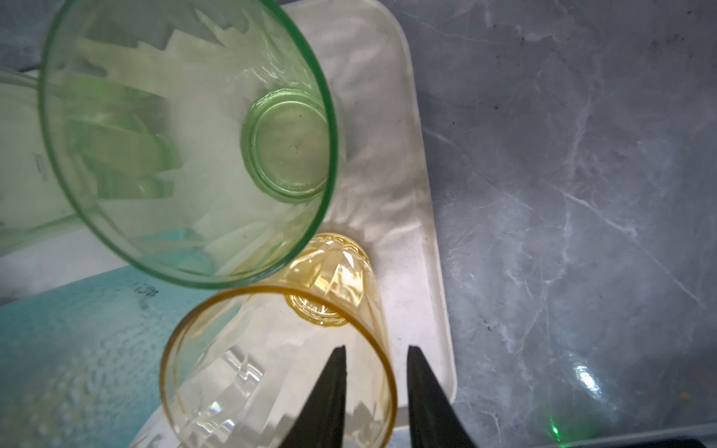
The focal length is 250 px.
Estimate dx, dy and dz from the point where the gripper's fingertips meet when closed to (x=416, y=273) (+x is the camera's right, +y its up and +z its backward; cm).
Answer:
(3.0, 1.3, -8.0)

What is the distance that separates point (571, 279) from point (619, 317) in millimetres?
49

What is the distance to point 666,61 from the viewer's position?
5.83 inches

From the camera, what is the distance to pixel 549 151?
16.0 cm

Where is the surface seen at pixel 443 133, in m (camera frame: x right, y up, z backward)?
(0.043, 0.049, -0.159)

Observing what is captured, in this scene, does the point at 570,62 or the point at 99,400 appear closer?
the point at 99,400

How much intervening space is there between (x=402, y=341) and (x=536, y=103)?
0.17m

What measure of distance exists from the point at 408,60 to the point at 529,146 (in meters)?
0.09

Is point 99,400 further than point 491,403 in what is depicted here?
No

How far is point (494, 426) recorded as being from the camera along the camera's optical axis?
0.20 metres

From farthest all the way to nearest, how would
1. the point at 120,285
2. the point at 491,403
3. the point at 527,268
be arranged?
the point at 491,403 > the point at 527,268 > the point at 120,285

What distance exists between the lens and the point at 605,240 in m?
0.17

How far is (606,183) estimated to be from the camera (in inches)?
6.44

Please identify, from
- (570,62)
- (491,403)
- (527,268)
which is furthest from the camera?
(491,403)

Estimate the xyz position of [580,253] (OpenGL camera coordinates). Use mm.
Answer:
(142, -24, -174)

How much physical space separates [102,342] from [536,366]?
25.8 centimetres

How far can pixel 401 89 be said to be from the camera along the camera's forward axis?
15.0 centimetres

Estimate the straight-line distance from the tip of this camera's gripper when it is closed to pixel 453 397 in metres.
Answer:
0.13

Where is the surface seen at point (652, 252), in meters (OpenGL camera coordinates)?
(0.191, -0.024, -0.173)

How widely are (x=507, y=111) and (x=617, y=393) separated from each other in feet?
0.73

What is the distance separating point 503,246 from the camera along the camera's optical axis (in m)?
0.17

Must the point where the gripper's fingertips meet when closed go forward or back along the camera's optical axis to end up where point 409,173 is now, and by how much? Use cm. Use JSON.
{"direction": "forward", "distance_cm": 6.6}

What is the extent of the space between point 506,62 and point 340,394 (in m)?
0.18

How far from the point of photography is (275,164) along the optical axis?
161 mm

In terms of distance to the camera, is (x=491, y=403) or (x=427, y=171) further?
(x=491, y=403)

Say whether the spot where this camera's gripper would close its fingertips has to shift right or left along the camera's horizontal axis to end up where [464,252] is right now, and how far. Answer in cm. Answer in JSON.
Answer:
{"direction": "right", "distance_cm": 6.3}

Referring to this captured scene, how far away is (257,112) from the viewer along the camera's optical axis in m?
0.15
